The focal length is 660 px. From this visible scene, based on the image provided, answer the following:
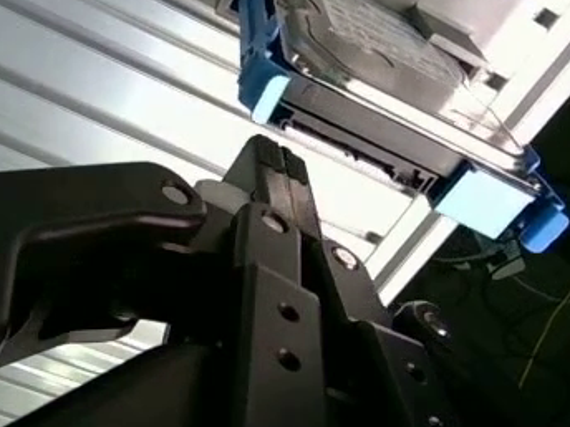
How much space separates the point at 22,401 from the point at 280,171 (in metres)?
0.428

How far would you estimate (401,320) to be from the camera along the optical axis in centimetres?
12.2

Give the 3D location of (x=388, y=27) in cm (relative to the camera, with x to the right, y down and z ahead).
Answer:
(4.4, -8.1, 28.9)

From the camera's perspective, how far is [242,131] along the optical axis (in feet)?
1.245

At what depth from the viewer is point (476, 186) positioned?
0.219 m

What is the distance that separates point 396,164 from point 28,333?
14.7cm

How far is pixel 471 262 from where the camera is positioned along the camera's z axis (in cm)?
150.4

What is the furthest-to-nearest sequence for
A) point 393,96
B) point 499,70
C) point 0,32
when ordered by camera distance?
point 499,70 > point 0,32 > point 393,96

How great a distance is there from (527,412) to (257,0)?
0.637 ft

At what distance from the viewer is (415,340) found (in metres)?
0.118

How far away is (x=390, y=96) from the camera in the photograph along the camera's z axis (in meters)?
0.212

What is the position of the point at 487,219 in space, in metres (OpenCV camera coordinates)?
(0.068, 0.002, 0.226)

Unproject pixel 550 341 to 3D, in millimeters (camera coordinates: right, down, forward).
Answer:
(646, 314, 1651)

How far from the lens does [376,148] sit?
21.3 cm

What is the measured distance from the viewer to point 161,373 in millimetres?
82

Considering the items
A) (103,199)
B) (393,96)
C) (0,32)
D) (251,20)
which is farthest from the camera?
(0,32)

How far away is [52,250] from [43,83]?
0.958 feet

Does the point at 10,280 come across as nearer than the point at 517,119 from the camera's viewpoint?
Yes

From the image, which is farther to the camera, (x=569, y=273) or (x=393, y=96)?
(x=569, y=273)

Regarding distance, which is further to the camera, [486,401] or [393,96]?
[393,96]

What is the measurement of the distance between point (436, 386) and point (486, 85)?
1.007ft

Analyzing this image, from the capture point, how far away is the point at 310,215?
0.467ft

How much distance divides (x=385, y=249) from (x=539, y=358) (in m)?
1.406
